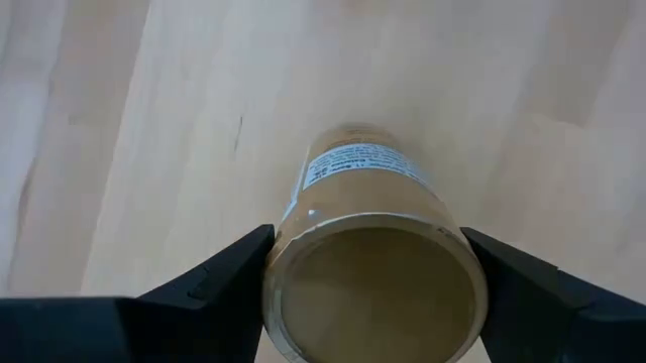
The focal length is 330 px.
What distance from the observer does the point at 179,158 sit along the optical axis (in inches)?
8.23

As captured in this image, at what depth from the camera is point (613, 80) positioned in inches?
7.88

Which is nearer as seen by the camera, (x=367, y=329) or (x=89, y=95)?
(x=367, y=329)

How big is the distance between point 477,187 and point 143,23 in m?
0.233

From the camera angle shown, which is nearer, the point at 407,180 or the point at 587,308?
the point at 587,308

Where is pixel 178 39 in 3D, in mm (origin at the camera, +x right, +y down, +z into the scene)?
(-91, -90, 201)

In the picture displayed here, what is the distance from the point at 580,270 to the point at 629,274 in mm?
32

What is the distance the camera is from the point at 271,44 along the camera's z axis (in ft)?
0.658

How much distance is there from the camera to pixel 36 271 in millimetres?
219

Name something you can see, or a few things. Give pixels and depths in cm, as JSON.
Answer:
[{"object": "tan jar", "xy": [372, 272], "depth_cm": 8.7}]

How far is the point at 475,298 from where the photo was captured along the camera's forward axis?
84mm

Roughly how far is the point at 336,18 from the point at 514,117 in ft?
0.414

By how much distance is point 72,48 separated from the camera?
0.663 ft

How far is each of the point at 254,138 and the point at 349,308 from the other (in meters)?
0.143

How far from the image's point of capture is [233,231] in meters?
0.214

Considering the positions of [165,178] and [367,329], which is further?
[165,178]

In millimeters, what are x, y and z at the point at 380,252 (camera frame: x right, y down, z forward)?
(14, 17, 85)

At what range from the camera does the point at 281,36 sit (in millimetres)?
200
